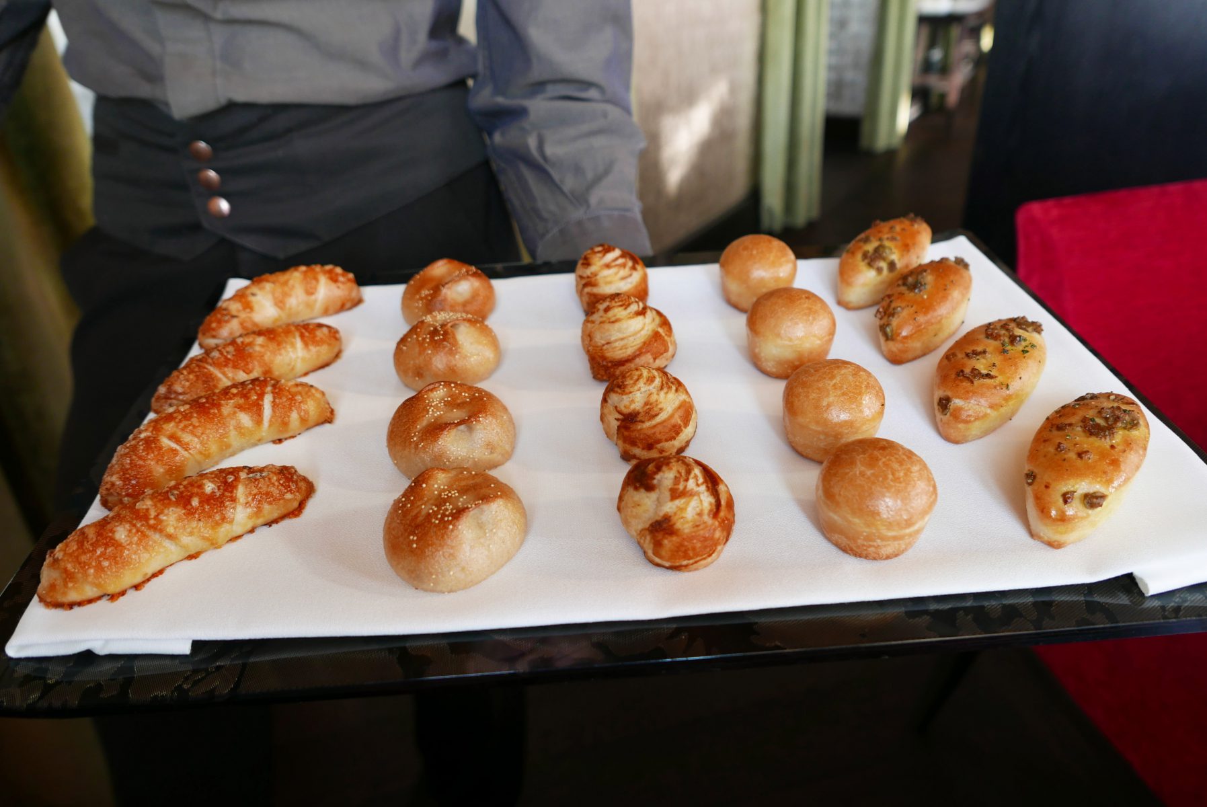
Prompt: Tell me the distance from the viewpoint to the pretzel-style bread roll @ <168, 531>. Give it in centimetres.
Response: 42.3 cm.

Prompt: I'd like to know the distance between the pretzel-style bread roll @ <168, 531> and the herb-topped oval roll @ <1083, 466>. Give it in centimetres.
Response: 38.4 cm.

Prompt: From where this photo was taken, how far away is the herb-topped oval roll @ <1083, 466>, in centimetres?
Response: 40.7 cm.

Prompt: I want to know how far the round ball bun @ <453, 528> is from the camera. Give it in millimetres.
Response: 396 mm.

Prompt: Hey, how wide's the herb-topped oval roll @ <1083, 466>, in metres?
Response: 0.043 m.

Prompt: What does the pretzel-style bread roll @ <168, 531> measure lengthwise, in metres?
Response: 0.122 m.

